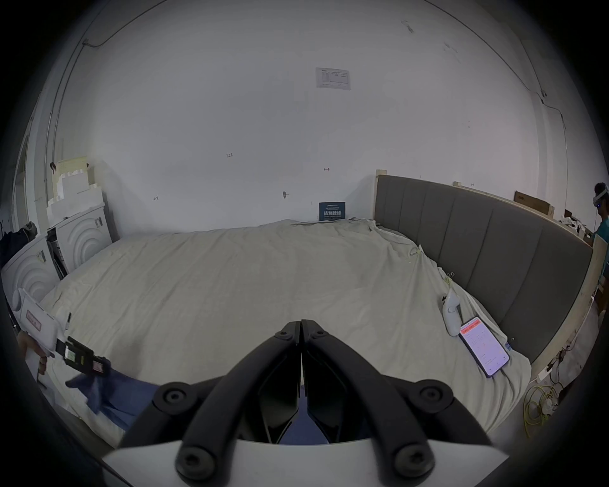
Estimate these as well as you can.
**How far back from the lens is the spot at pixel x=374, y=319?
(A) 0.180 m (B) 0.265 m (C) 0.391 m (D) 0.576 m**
C

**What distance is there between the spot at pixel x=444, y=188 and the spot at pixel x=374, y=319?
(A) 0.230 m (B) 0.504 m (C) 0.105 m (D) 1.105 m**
B

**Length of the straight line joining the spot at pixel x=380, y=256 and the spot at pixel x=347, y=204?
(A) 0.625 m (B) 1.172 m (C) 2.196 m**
A

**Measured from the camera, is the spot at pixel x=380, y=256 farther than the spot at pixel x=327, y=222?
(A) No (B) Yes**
A

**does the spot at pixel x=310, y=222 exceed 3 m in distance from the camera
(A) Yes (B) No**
B

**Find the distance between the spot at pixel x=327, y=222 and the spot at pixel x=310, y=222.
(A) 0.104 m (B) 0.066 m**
A

